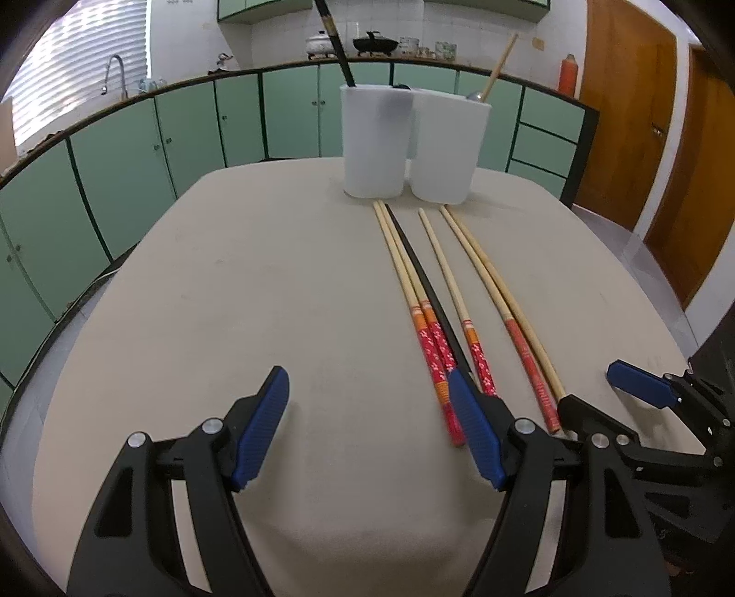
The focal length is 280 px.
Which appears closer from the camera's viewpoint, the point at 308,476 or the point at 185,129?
the point at 308,476

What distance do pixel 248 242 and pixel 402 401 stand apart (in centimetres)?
18.8

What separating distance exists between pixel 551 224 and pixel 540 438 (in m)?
0.32

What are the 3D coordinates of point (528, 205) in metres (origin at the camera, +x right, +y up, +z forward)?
(0.211, 0.127, 0.319)

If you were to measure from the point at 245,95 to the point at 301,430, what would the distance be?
81.19 inches

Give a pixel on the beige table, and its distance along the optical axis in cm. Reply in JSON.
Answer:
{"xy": [230, 299], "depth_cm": 18.2}

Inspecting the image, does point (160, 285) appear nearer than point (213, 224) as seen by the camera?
Yes

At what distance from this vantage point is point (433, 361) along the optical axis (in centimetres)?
14.8

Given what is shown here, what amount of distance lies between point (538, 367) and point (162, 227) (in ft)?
1.27

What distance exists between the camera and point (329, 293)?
0.618ft

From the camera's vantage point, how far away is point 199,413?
12.2 cm

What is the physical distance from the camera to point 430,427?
0.409 feet

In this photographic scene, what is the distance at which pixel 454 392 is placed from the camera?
0.352 feet

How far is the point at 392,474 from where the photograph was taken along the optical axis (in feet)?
0.35

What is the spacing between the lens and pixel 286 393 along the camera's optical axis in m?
0.12

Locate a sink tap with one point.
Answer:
(122, 73)

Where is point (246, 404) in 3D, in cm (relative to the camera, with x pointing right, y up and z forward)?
(-4.2, -3.5, 8.5)

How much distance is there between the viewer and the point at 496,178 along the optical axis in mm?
384

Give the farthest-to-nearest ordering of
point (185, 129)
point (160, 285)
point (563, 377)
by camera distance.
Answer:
point (185, 129)
point (160, 285)
point (563, 377)
